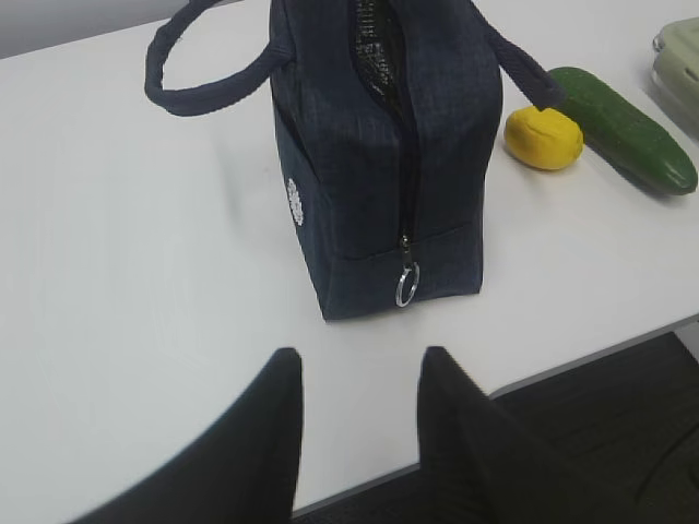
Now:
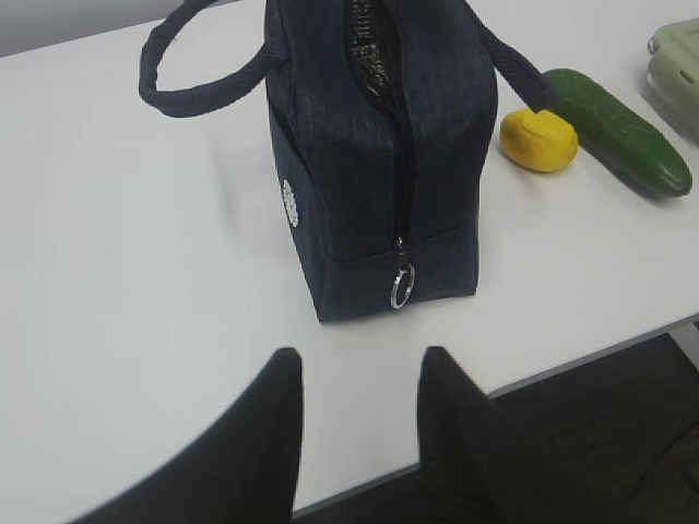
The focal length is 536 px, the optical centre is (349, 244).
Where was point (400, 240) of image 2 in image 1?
[405, 239]
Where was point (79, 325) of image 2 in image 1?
[85, 324]
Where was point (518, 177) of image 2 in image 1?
[523, 175]
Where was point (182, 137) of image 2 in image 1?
[187, 136]
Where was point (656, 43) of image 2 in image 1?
[662, 41]
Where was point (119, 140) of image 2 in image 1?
[124, 139]
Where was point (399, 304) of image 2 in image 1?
[404, 302]
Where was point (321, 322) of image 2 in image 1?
[326, 320]
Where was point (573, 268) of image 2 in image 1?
[579, 266]
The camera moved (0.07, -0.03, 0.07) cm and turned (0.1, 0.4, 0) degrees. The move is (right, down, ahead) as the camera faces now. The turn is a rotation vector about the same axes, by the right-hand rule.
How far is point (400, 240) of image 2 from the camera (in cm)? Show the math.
Match in image 1: (405, 239)
Lens distortion: small
With the camera's turn undone = (405, 239) rotated by (-0.1, -0.4, 0) degrees = (401, 240)
Shift in x = 401 - 400 = 1 px, too small to triangulate
Depth by eye ≈ 30.2 cm
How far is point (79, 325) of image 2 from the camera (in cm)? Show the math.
Match in image 1: (85, 324)
Lens distortion: small
With the camera's turn undone = (85, 324) rotated by (-0.1, -0.4, 0) degrees = (80, 325)
Shift in x = 80 - 79 = 1 px, too small to triangulate
Depth by eye ≈ 36.5 cm
